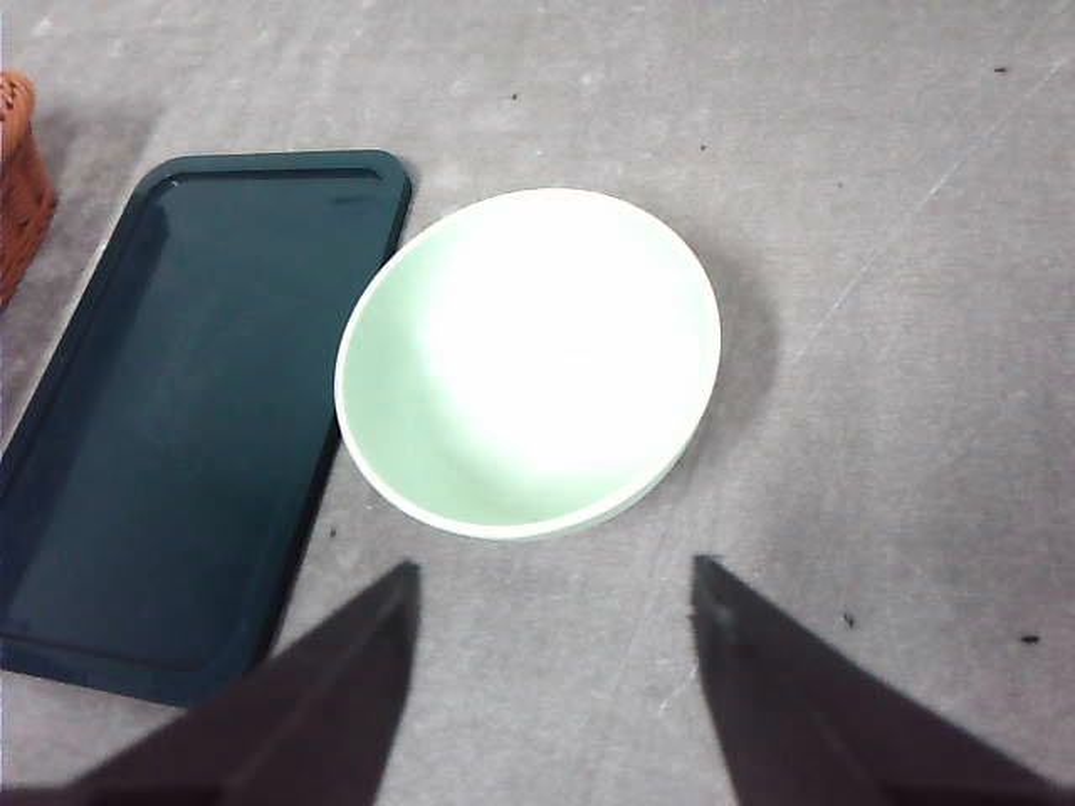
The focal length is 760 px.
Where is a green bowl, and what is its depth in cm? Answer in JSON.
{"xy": [529, 361], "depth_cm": 32.7}
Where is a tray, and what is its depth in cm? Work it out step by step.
Position in the image: (153, 437)
Endpoints: (98, 689), (259, 155)
Apparent span = √((259 − 98)² + (689 − 155)²) = 558 px
True span ≈ 26.8 cm
Distance from the camera = focal length × true span ÷ apparent span = 760 × 26.8 ÷ 558 = 36.5 cm
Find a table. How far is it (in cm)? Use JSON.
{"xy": [874, 252], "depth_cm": 31.1}
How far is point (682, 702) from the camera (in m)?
0.252
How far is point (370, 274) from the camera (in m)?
0.357
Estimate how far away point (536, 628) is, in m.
0.273
